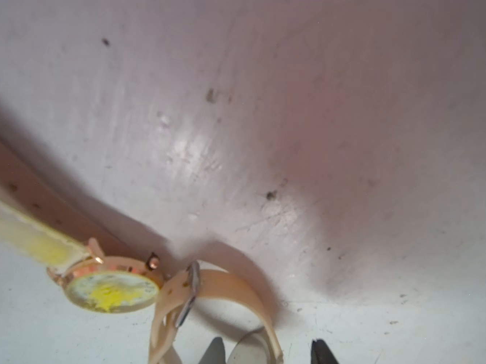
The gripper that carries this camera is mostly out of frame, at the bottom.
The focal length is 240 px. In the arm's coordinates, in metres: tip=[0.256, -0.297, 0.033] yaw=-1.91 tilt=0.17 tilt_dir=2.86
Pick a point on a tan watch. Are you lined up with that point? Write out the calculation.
Tan watch: at (88, 274)
Spot straight below the gripper: (264, 304)
Offset right in the picture ≈ -0.056 m
Offset up in the picture ≈ 0.036 m
Picture right, in the arm's axes = (cos(yaw), sin(yaw)) = (cos(-1.91), sin(-1.91)) = (-0.333, -0.943)
Picture up, in the arm's axes = (-sin(yaw), cos(yaw)) = (0.943, -0.333)
Move = offset right × picture right + offset up × picture up = -0.056 × (-0.333, -0.943) + 0.036 × (0.943, -0.333) = (0.053, 0.041) m
Target = tip + move = (0.256, -0.297) + (0.053, 0.041) = (0.309, -0.256) m
Distance to move = √(0.053² + 0.041²) = 0.067 m
Lined up (within 0.02 m)? 0.067 ≥ 0.02, so no
